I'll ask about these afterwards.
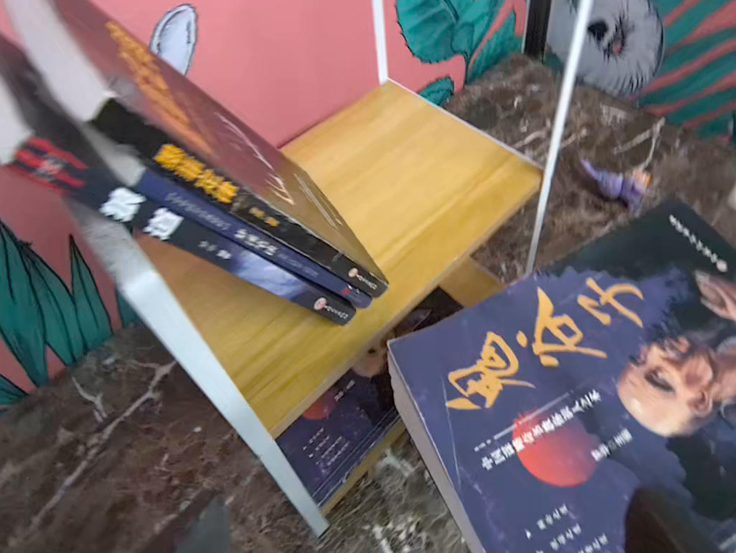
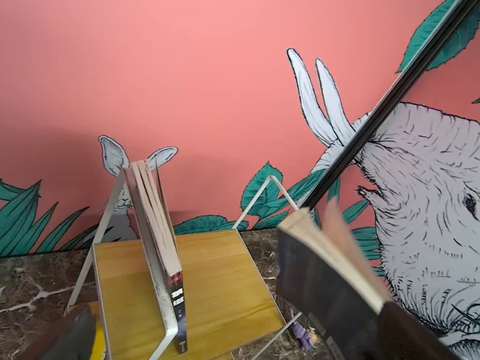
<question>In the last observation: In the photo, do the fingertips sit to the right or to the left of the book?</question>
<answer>Right</answer>
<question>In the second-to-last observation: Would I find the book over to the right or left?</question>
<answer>Right</answer>
